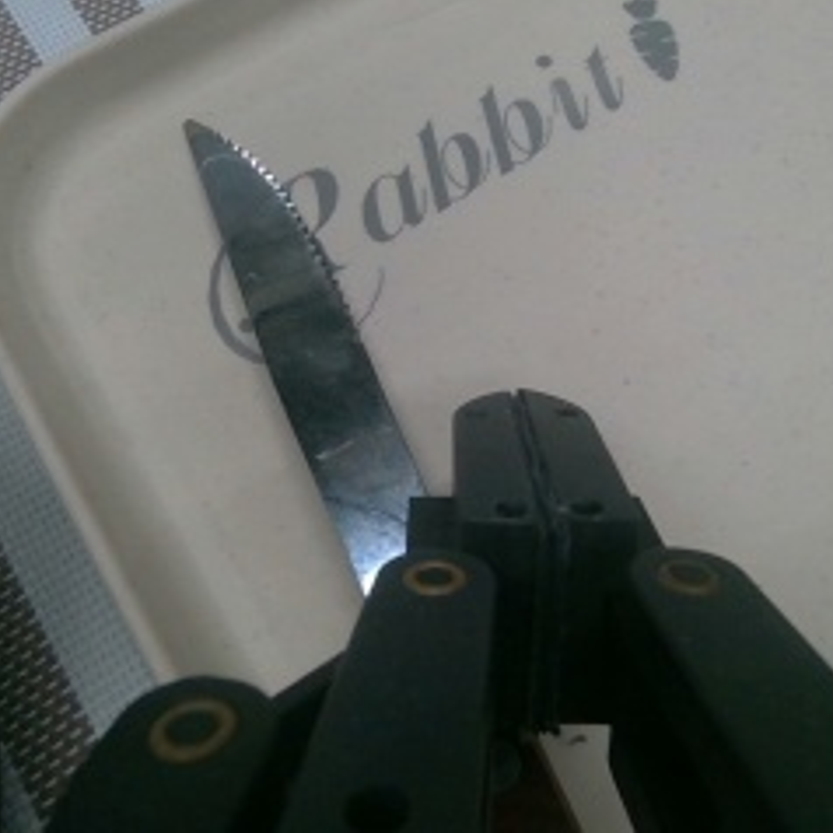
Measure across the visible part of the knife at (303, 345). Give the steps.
True size: about 1.5 cm
Edges: (267, 361), (354, 324)
Size in pixels = sqrt((354 - 267)^2 + (361 - 324)^2) = 95 px
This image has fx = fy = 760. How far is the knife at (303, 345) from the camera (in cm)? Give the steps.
Distance = focal length * true size / size in pixels = 760 * 1.5 / 95 = 12.0 cm
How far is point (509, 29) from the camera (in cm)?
14.3
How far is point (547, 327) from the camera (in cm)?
12.3
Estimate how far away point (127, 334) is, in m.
0.124
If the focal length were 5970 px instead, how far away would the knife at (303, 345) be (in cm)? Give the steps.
Distance = focal length * true size / size in pixels = 5970 * 1.5 / 95 = 94.3 cm
